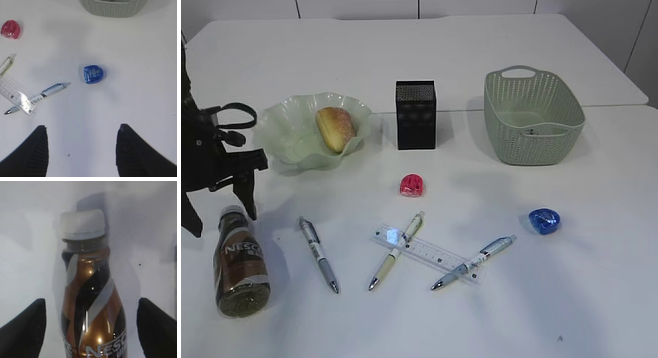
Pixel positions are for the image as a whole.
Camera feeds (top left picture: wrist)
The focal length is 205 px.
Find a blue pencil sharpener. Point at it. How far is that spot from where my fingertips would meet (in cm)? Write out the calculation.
Where the fingertips would meet: at (80, 130), depth ≈ 12.1 cm
Blue pencil sharpener: at (92, 74), depth ≈ 42.1 cm
Ahead = object depth - fingertip depth = 42.1 - 12.1 = 30.0 cm
Right of the fingertips ≈ 2.2 cm
Down from the fingertips ≈ -5.3 cm
Straight-line distance = √(ahead² + right² + down²) = √(30.0² + 2.2² + (-5.3)²) = 30.5 cm
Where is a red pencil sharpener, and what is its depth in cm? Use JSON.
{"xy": [10, 28], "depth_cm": 46.1}
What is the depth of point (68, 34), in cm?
46.2
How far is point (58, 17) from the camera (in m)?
0.473
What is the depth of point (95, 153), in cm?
40.8
